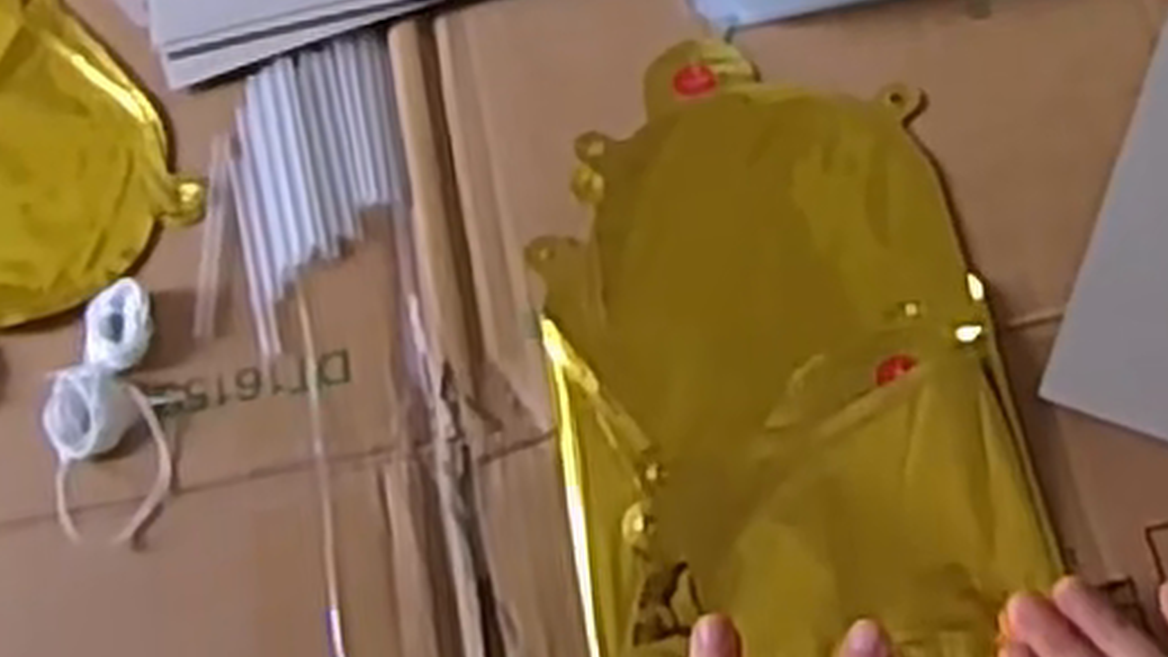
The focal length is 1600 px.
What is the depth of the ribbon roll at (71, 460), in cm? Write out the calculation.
Edge pixels: (115, 376), (115, 547)
True size ≈ 5.5 cm
Size in pixels = 547 − 376 = 171 px
Depth = focal length × true size / size in pixels = 1600 × 5.5 / 171 = 51.5 cm
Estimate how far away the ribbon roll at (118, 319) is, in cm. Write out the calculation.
Edge pixels: (122, 278), (122, 373)
True size ≈ 3.2 cm
Size in pixels = 373 − 278 = 95 px
Depth = focal length × true size / size in pixels = 1600 × 3.2 / 95 = 53.9 cm
